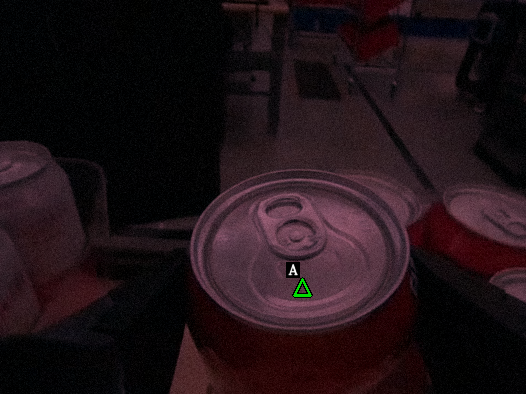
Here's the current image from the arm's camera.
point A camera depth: 8.1 cm
